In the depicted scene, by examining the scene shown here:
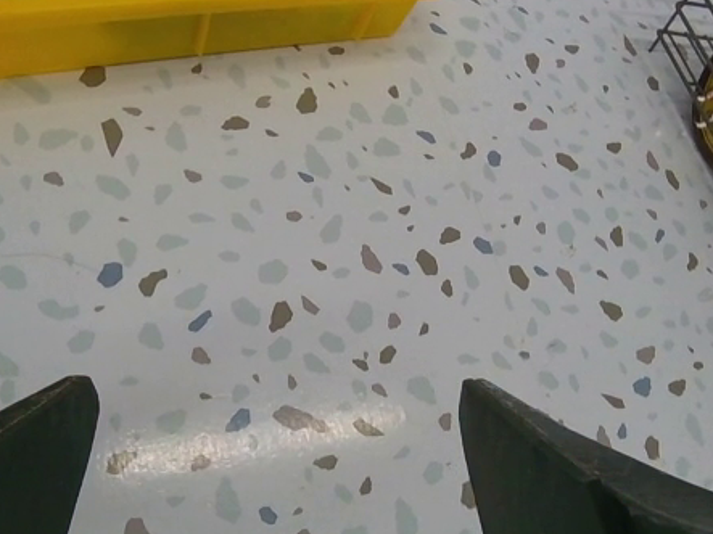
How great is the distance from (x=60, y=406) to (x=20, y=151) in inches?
10.48

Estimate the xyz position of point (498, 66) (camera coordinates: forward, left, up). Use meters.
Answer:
(0.534, -0.116, 0.165)

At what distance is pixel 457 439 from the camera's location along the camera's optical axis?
36.4cm

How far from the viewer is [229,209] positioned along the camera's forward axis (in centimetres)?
37.2

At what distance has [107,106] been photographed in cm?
37.1

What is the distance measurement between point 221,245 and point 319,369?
9.1cm

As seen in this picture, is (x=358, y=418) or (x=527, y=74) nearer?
(x=358, y=418)

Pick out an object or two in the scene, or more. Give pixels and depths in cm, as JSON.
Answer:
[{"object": "tray", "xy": [108, 36], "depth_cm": 35.7}]

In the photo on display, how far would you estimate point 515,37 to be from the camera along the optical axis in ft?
1.84

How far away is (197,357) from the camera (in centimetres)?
32.5

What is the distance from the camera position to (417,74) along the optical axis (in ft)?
1.61

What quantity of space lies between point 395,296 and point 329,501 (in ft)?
0.43

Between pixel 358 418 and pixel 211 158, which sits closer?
pixel 358 418

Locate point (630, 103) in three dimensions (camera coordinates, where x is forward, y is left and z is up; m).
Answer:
(0.584, -0.245, 0.146)

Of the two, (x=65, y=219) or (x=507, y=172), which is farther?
(x=507, y=172)

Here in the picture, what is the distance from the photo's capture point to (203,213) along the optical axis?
0.36 meters

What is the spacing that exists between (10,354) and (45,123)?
0.459ft

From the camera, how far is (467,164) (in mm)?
468
